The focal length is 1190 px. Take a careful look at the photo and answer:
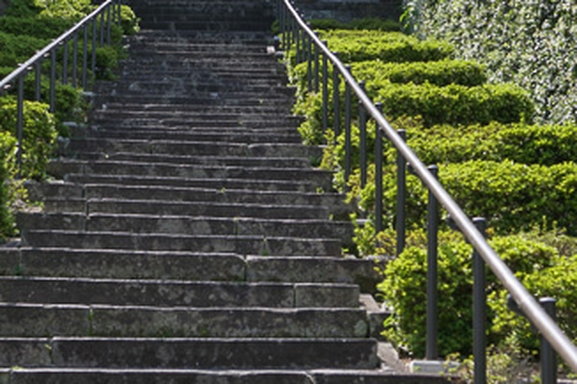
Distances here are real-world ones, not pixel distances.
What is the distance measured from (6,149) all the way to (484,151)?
335 centimetres

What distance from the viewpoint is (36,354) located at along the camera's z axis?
518cm

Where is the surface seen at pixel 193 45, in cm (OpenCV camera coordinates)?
(-118, -184, 1480)

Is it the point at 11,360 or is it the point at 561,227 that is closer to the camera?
the point at 11,360

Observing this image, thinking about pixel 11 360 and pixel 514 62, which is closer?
pixel 11 360

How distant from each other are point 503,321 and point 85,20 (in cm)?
720

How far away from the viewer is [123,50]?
14.1 m

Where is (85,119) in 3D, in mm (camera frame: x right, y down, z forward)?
(-1818, -649, 10580)

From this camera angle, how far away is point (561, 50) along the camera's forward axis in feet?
33.6

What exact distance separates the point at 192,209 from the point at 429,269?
2805 millimetres

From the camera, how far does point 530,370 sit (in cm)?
473

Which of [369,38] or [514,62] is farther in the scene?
[369,38]

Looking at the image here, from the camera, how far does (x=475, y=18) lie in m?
12.9

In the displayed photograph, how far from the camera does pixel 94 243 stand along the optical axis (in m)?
6.83

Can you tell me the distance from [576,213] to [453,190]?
748 millimetres

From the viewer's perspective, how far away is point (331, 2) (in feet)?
61.6

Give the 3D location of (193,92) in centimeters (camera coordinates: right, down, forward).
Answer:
(-96, -101, 1208)

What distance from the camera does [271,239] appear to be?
6838 millimetres

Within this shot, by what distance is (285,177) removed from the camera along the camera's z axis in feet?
28.7

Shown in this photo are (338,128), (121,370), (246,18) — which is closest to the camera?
(121,370)

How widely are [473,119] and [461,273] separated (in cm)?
488

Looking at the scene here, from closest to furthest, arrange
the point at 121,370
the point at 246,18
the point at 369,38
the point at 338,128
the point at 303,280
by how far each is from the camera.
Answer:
the point at 121,370 → the point at 303,280 → the point at 338,128 → the point at 369,38 → the point at 246,18

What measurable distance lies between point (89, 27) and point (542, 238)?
23.4ft
